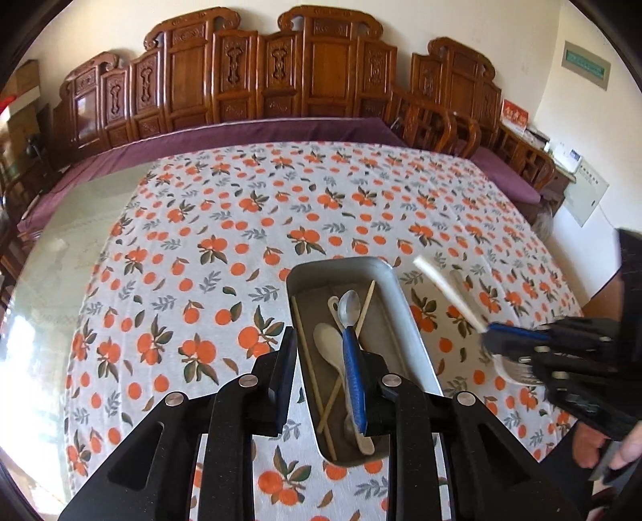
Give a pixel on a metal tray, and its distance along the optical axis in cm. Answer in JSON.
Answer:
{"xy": [401, 321], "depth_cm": 25.8}

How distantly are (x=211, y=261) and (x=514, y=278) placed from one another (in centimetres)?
51.9

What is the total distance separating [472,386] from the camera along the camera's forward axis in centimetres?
24.1

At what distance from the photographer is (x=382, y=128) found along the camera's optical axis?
39.44 inches

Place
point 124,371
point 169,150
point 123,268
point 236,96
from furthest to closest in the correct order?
point 236,96
point 169,150
point 123,268
point 124,371

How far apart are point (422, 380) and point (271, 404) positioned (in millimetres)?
199

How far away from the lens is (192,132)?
88.9cm

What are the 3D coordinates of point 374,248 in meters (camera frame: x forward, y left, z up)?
(0.364, -0.081, 0.036)

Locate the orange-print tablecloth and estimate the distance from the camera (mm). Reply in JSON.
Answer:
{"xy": [241, 225], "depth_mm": 371}

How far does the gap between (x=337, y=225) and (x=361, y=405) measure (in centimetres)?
33.7

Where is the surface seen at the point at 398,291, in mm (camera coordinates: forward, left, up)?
(260, -85, -21)

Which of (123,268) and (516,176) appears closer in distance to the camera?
(123,268)

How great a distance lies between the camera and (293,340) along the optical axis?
11.1 cm

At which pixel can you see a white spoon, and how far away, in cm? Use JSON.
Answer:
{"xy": [327, 341], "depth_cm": 25.7}

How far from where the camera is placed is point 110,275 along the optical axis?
288 millimetres

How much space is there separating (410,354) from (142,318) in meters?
0.331

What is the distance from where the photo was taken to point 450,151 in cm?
73.3

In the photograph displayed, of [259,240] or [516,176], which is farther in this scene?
[516,176]

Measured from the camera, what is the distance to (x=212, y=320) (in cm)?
27.1

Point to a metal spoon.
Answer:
(348, 307)

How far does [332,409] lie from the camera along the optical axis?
22.2 cm
